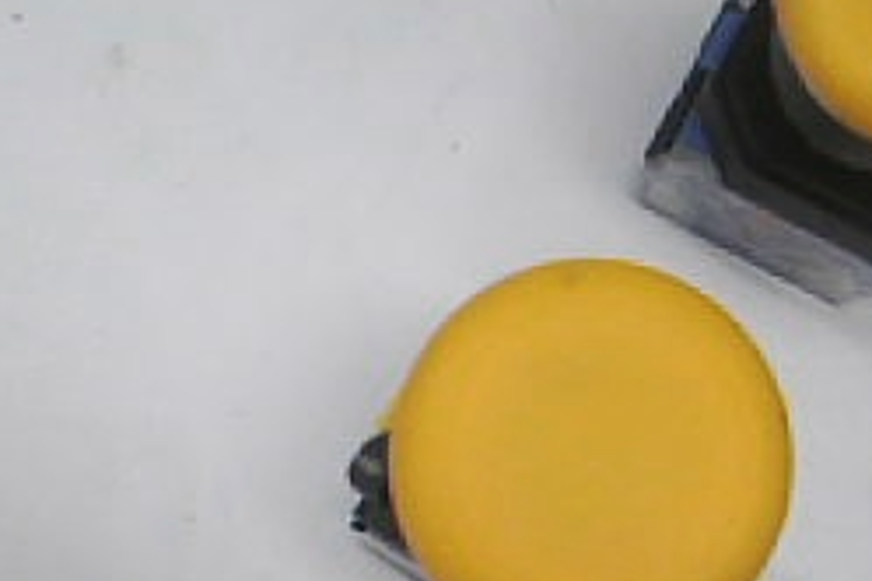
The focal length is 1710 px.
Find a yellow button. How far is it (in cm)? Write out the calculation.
Pixel: (590, 425)
Edges: (429, 350), (758, 570)
Size in the image = √((758 - 429)² + (570 - 350)²) = 396 px
True size ≈ 3.7 cm
Depth = focal length × true size / size in the image = 1710 × 3.7 / 396 = 16.0 cm
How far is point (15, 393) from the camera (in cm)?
22.9
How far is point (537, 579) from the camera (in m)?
0.157
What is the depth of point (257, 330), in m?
0.234
